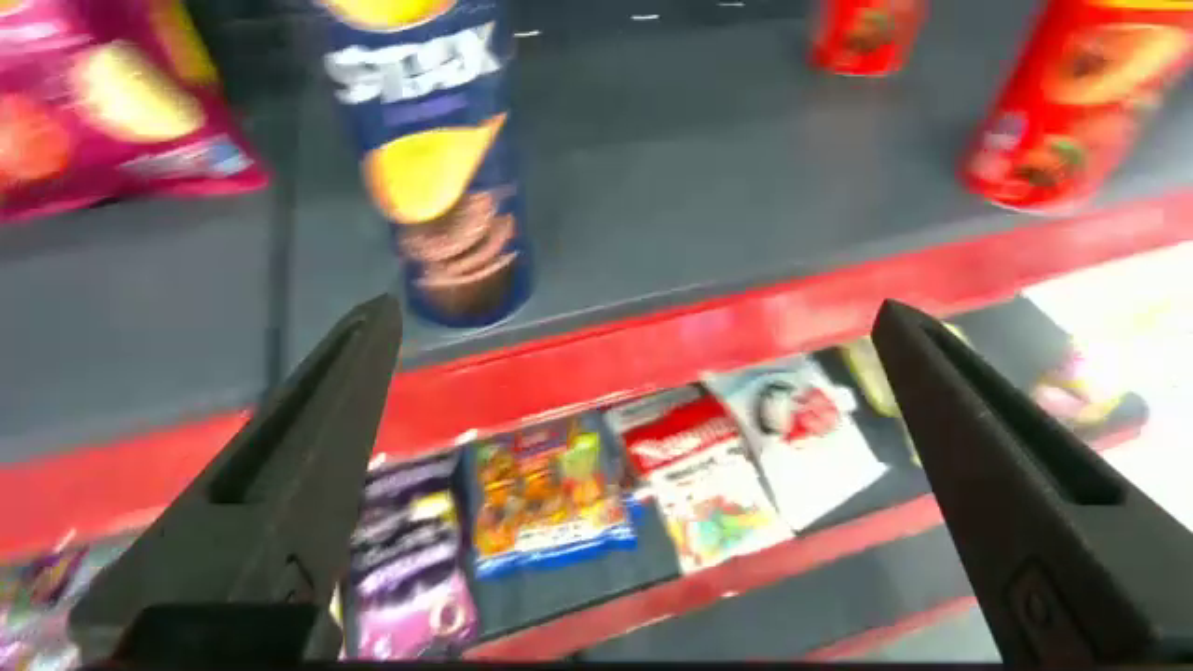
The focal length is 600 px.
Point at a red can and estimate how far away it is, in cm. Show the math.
Pixel: (888, 25)
Endpoints: (815, 38), (912, 38)
Size in pixels = 912 − 815 = 97 px
Real size ≈ 6.5 cm
Distance from the camera = focal length × real size / size in pixels = 600 × 6.5 / 97 = 40.2 cm
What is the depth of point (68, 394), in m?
0.258
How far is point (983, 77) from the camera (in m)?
0.426
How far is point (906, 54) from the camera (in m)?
0.450
